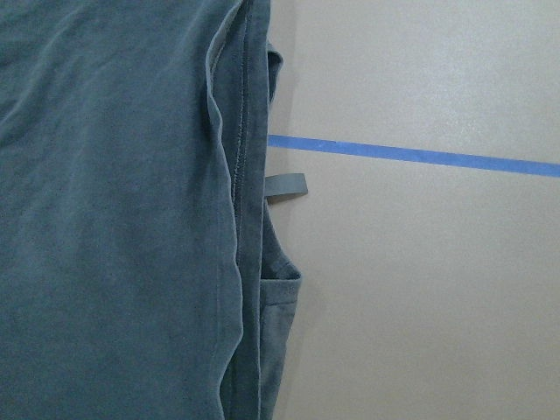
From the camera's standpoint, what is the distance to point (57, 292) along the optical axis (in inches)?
11.11

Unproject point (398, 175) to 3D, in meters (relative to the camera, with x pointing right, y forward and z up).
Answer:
(0.086, 0.296, 0.024)

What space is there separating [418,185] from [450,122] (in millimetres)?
56

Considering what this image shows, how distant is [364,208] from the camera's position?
0.291 m

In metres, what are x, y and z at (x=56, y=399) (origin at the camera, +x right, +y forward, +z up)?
(-0.146, 0.262, -0.124)

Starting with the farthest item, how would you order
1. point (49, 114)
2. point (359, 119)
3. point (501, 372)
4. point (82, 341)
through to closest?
point (49, 114)
point (359, 119)
point (82, 341)
point (501, 372)

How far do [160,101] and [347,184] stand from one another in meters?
0.163

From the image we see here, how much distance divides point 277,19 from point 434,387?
308 mm

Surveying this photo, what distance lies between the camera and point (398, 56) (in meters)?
0.326

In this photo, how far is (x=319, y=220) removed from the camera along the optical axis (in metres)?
0.293

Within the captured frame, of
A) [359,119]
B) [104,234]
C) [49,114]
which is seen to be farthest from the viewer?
[49,114]

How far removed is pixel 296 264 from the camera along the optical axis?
0.936 feet

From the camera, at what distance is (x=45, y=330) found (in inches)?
10.81

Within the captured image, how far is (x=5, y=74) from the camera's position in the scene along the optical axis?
13.85 inches

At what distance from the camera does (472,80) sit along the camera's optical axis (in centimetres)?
31.2

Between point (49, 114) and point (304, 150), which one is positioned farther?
point (49, 114)

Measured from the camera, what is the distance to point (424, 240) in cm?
27.9

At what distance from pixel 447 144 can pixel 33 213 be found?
1.027 feet

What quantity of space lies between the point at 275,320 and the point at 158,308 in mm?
80

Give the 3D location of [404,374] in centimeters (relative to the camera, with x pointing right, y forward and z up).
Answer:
(7.8, 25.5, -10.4)

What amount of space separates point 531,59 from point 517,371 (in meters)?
0.231

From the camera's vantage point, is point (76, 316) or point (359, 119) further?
point (359, 119)

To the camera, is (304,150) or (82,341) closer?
(82,341)
